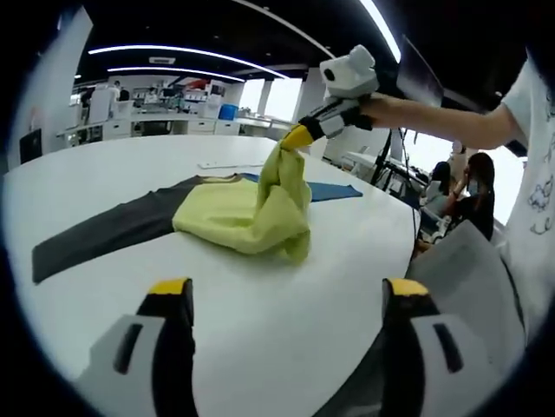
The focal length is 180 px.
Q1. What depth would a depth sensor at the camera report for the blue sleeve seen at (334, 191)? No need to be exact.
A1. The depth is 61 centimetres.

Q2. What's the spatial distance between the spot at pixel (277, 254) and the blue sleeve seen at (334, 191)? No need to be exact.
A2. About 40 centimetres, straight-line.

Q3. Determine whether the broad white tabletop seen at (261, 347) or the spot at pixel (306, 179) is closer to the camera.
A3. It looks like the broad white tabletop seen at (261, 347) is nearer.

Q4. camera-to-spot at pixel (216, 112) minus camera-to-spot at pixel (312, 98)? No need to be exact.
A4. Looks like -194 centimetres.

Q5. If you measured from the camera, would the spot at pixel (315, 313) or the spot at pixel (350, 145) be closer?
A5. The nearer one is the spot at pixel (315, 313).

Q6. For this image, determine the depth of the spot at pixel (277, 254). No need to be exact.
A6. Its depth is about 28 centimetres.

